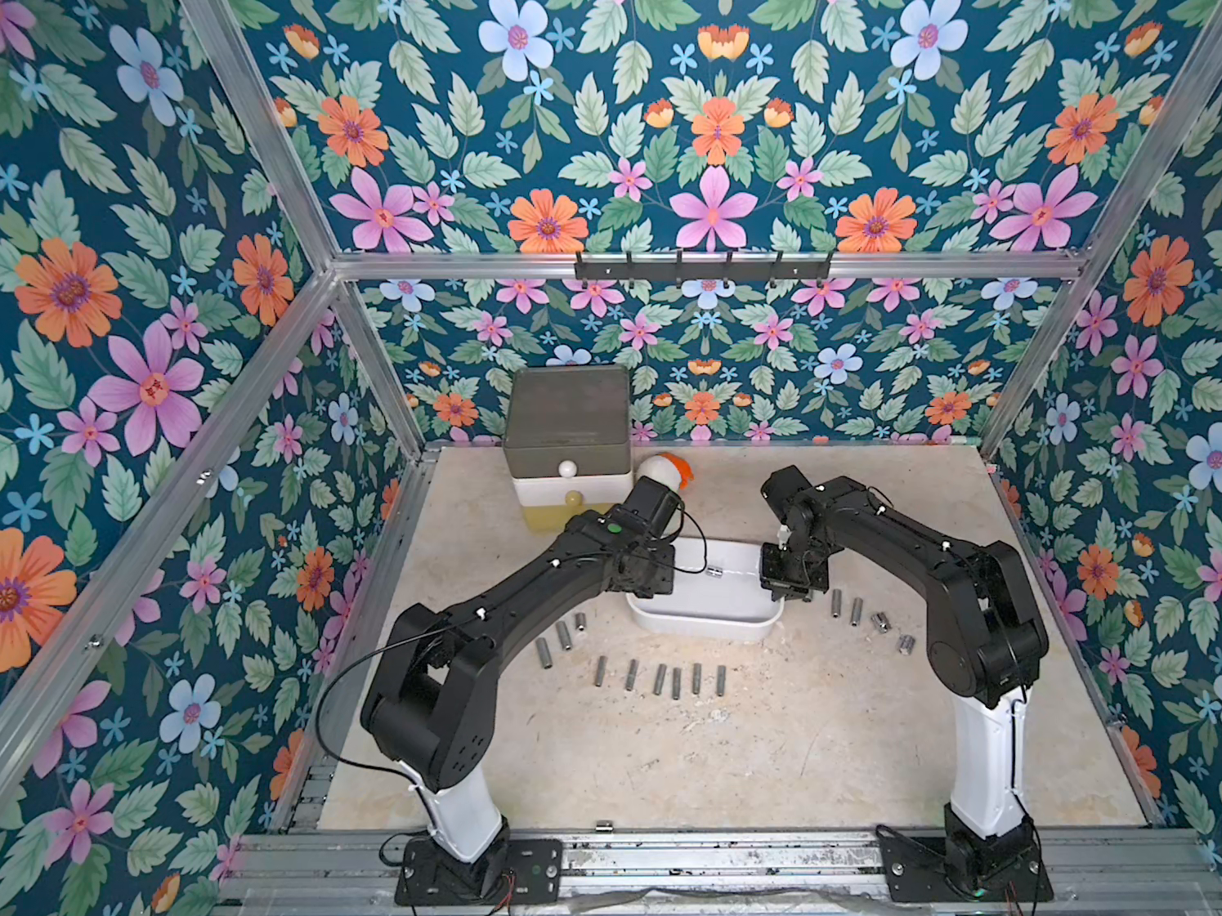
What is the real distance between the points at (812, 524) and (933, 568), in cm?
19.2
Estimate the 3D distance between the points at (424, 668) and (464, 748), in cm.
8.4
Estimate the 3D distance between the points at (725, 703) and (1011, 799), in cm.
38.4
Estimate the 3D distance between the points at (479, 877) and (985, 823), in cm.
54.8
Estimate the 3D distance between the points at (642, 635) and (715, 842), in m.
0.308
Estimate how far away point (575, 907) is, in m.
0.723
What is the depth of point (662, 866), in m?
0.765
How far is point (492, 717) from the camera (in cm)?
49.9
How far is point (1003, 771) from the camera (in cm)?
60.8
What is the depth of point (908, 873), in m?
0.747
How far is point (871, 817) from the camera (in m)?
0.800
